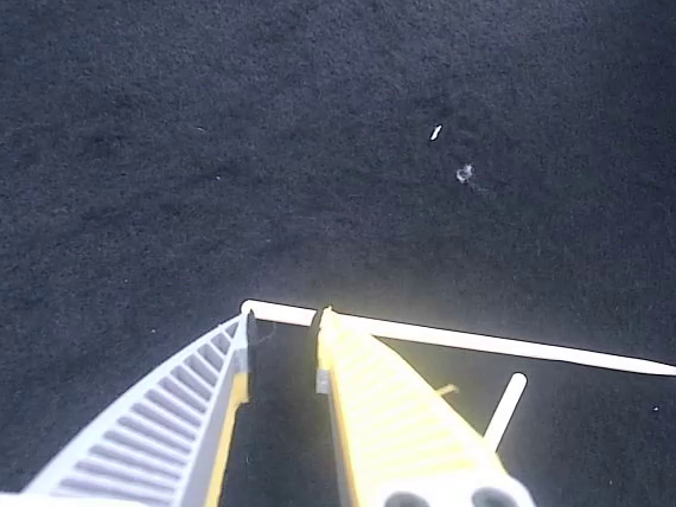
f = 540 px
Question: What is the direct line distance between the spot at pixel (415, 299) and the long chopstick located at (466, 338)?
[A] 0.041m
[B] 0.025m
Answer: B

Question: Would you say the spot at pixel (490, 103) or the spot at pixel (174, 14) is farther from the camera?
[A] the spot at pixel (490, 103)
[B] the spot at pixel (174, 14)
Answer: A

Question: Estimate the distance between the camera and the long chopstick located at (466, 338).
[A] 0.205m
[B] 0.106m
Answer: A

